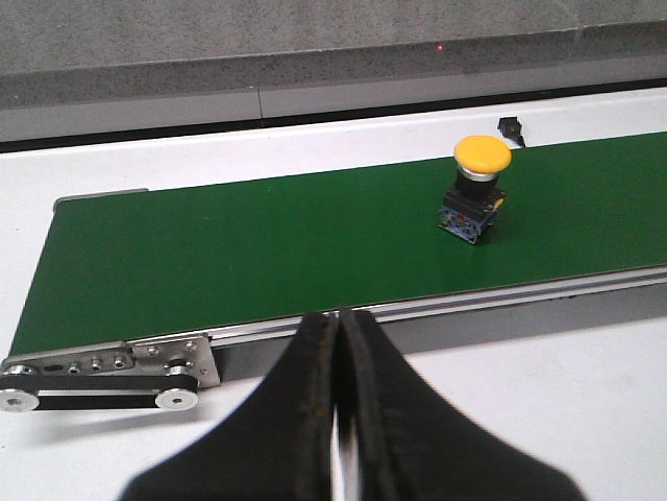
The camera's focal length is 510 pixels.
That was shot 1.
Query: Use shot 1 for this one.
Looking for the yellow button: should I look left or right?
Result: Right
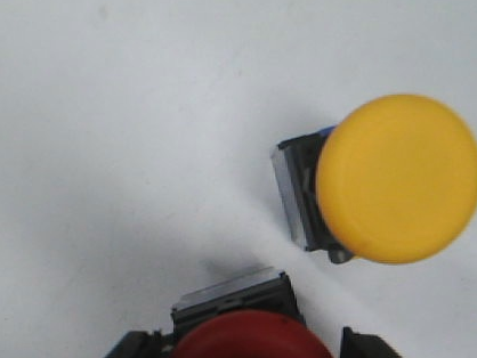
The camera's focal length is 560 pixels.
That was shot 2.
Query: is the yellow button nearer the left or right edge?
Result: Right
